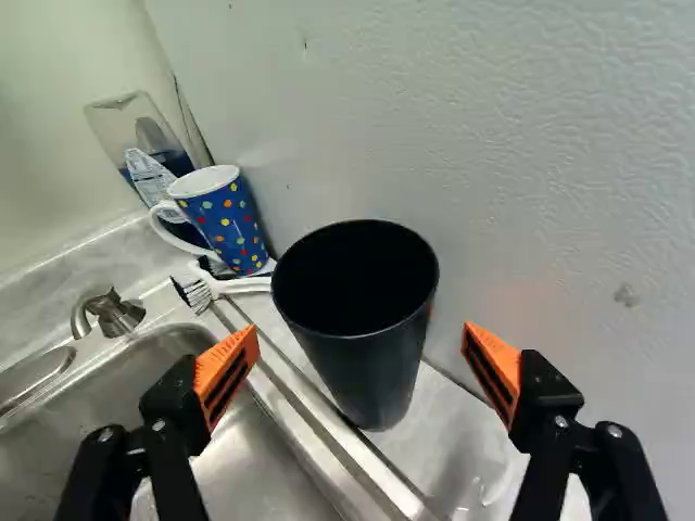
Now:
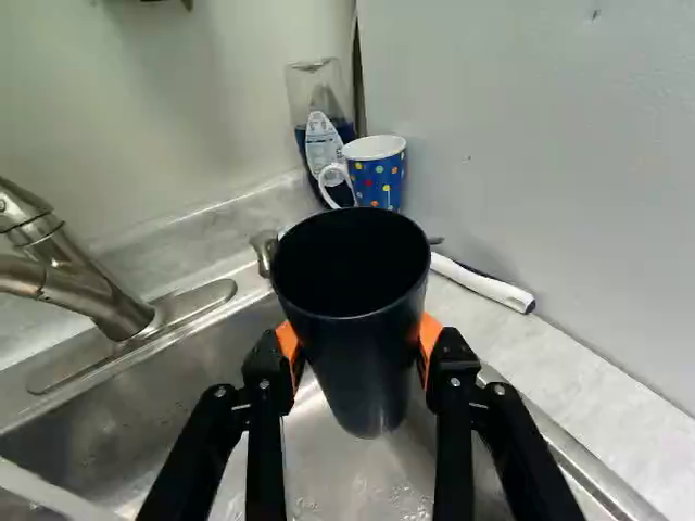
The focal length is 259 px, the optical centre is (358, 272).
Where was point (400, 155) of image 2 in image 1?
[229, 187]
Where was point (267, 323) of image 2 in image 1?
[118, 389]
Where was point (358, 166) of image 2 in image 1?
[183, 204]
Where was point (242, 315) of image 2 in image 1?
[80, 387]
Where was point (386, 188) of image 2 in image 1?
[225, 222]
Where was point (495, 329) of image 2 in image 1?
hidden
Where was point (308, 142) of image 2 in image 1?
[136, 181]
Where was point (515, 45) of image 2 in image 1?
[269, 78]
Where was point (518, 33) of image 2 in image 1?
[266, 66]
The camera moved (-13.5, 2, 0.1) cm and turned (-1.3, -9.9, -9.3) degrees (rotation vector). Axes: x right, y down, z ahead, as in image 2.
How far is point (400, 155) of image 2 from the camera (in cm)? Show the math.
Same point in image 1: (229, 187)
Lens distortion: small
Corrected for the turn = (229, 187) rotated by (1.3, 9.9, 9.3) degrees = (295, 171)
Parallax in x = 295 - 400 = -105 px
Pixels from centre = 295 - 358 = -63 px
Depth = (focal length · move right - pixels from centre · move ahead) / parallax = (259 · (-13.5) - (-63) · 0.1) / (-105) = (-3496.5 - (-6.3)) / (-105) = -3490.2 / (-105) = 33.2 cm
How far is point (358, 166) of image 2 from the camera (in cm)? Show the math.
Same point in image 1: (183, 204)
Lens distortion: small
Corrected for the turn = (183, 204) rotated by (1.3, 9.9, 9.3) degrees = (253, 182)
Parallax in x = 253 - 358 = -105 px
Pixels from centre = 253 - 358 = -105 px
Depth = (focal length · move right - pixels from centre · move ahead) / parallax = (259 · (-13.5) - (-105) · 0.1) / (-105) = (-3496.5 - (-10.5)) / (-105) = -3486 / (-105) = 33.2 cm
